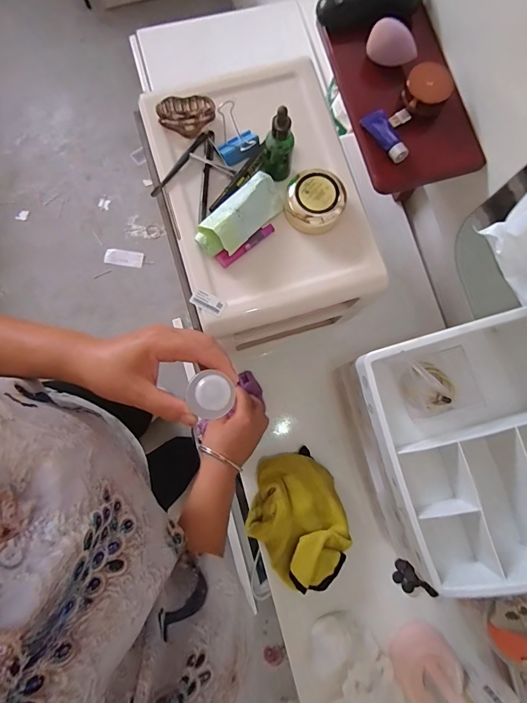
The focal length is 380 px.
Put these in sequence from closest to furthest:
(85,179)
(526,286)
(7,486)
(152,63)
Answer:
(7,486)
(526,286)
(152,63)
(85,179)

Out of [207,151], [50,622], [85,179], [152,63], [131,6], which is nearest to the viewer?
[50,622]

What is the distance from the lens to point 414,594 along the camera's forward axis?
584 mm

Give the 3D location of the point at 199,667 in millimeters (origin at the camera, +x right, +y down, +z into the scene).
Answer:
(-52, 258, 312)

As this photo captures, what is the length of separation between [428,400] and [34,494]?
1.336 feet

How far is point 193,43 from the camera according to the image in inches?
38.58

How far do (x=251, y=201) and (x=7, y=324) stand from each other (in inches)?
10.93

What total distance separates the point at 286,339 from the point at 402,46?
40.3cm

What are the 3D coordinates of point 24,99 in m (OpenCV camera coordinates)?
(-0.979, -1.031, 1.565)

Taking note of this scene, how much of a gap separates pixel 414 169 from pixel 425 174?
0.014 m

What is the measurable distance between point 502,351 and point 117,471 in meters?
0.472

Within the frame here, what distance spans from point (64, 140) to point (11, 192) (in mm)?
289

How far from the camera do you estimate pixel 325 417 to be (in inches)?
25.33

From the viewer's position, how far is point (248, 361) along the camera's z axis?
64.4cm

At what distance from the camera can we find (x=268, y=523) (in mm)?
550

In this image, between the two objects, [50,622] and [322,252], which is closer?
[50,622]

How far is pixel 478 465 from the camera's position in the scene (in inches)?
18.14

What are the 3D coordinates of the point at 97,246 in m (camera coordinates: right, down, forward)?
(-0.631, -0.397, 1.447)

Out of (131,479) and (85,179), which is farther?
(85,179)

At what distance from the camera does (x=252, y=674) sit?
47.22 inches

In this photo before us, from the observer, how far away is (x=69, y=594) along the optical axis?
23.1 cm

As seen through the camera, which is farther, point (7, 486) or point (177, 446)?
point (177, 446)

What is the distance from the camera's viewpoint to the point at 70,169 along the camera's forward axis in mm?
1459
